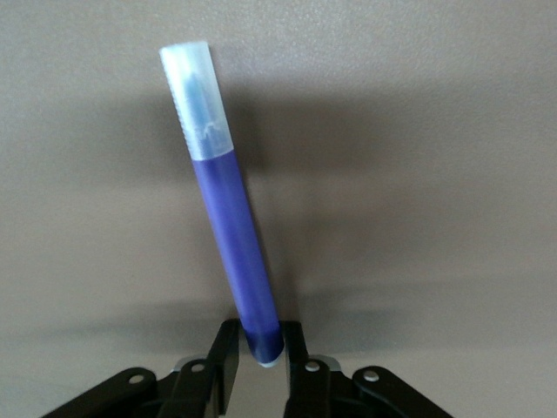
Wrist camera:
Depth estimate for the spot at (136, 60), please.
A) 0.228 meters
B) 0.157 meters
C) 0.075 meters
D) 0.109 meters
D) 0.109 meters
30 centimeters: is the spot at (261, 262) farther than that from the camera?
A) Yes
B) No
B) No
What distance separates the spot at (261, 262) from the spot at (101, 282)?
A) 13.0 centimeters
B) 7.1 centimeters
B) 7.1 centimeters
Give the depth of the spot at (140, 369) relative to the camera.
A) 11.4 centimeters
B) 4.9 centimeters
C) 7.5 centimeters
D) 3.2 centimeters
A) 11.4 centimeters
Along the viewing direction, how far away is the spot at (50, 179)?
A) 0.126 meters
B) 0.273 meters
A) 0.126 meters
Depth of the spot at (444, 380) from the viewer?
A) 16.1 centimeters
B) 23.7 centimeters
A) 16.1 centimeters
